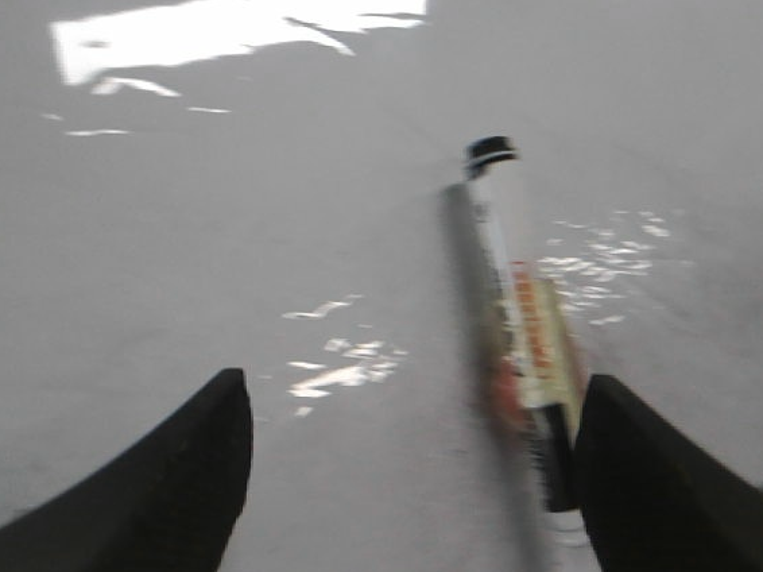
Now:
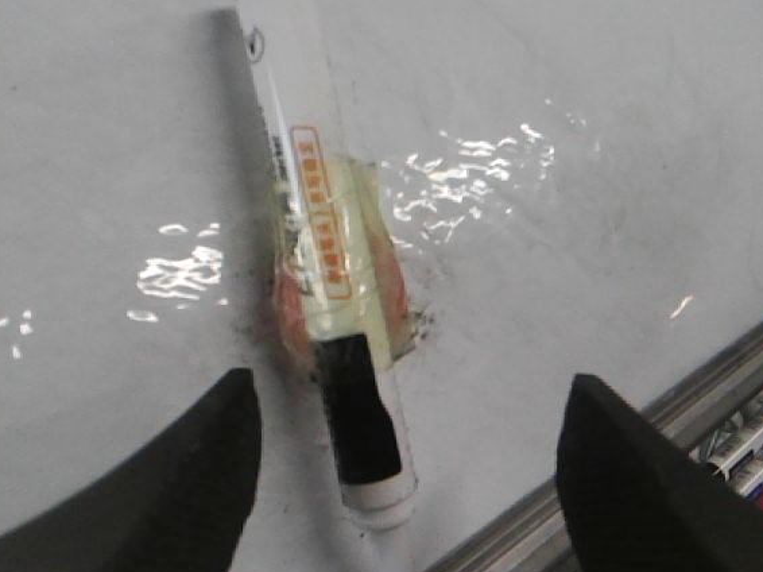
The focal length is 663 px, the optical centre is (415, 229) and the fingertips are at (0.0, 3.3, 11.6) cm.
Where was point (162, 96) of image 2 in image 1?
[420, 247]
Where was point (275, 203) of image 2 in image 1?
[494, 313]
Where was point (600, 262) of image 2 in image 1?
[739, 346]
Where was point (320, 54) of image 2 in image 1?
[527, 212]
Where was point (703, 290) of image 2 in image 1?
out of view
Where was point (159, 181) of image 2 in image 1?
[418, 304]
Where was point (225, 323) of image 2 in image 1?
[460, 399]
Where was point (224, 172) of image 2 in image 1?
[457, 294]
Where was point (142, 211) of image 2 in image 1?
[407, 324]
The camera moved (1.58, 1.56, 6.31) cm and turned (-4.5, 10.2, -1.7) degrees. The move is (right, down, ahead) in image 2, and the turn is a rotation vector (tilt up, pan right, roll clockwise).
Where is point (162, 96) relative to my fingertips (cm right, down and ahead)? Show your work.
Match in image 1: (420, 247)
Lens distortion: small
Corrected for the turn = (420, 247) rotated by (4.5, -10.2, 1.7) degrees = (301, 193)
Parallax in x = 301 - 162 = 139 px
Pixels from centre = 301 - 415 = -114 px
Depth = (focal length * move right - pixels from centre * move ahead) / parallax = (663 * 1.58 - (-114) * 6.31) / 139 = (1047.54 - (-719.34)) / 139 = 1766.88 / 139 = 12.7 cm
Right of the camera = (x - centre x) * depth / focal length = (162 - 415) * 12.7 / 663 = -4.8 cm
Down from the camera = (y - centre y) * depth / focal length = (96 - 229) * 12.7 / 663 = -2.5 cm
Offset = (right, down, depth) - fingertips = (-4.8, -2.5, 12.7) - (0.0, 3.3, 11.6) = (-4.8, -5.8, 1.1) cm
Is that point where the fingertips would close? no
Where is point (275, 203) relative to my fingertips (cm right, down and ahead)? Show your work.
Match in image 1: (494, 313)
Lens distortion: small
Corrected for the turn = (494, 313) rotated by (4.5, -10.2, 1.7) degrees = (374, 261)
Parallax in x = 374 - 275 = 99 px
Pixels from centre = 374 - 415 = -41 px
Depth = (focal length * move right - pixels from centre * move ahead) / parallax = (663 * 1.58 - (-41) * 6.31) / 99 = (1047.54 - (-258.71)) / 99 = 1306.25 / 99 = 13.2 cm
Right of the camera = (x - centre x) * depth / focal length = (275 - 415) * 13.2 / 663 = -2.8 cm
Down from the camera = (y - centre y) * depth / focal length = (203 - 229) * 13.2 / 663 = -0.5 cm
Offset = (right, down, depth) - fingertips = (-2.8, -0.5, 13.2) - (0.0, 3.3, 11.6) = (-2.8, -3.8, 1.6) cm
Is that point where the fingertips would close? no
